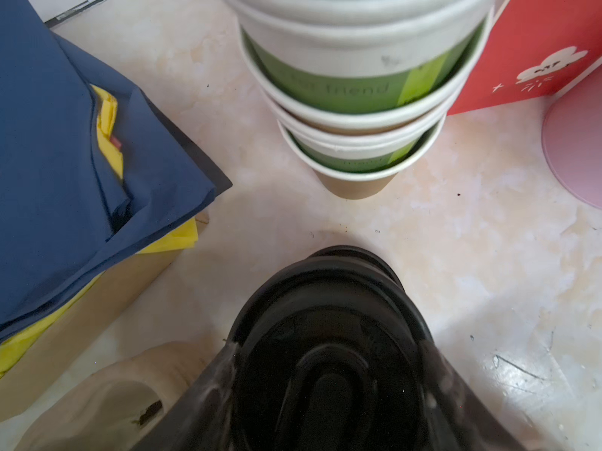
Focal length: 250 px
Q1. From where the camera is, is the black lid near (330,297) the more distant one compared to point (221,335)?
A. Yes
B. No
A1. B

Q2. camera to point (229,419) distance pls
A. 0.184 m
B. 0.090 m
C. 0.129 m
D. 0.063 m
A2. B

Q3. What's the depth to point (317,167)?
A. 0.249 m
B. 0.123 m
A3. B

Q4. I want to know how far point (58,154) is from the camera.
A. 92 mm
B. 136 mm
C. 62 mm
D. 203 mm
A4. D

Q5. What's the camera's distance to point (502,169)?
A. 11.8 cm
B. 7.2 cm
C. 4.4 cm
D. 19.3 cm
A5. D

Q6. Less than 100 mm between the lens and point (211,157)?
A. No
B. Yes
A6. A

